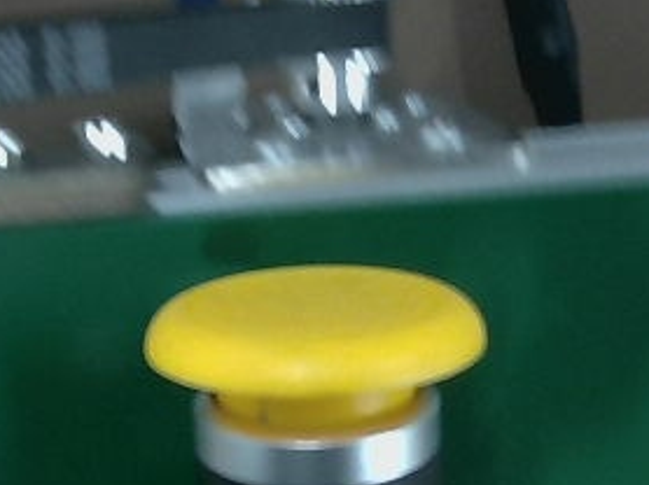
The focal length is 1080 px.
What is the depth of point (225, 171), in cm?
15.6
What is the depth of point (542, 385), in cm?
16.8
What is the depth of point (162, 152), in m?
0.170
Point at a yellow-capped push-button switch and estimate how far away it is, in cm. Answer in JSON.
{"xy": [302, 348], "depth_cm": 12.8}
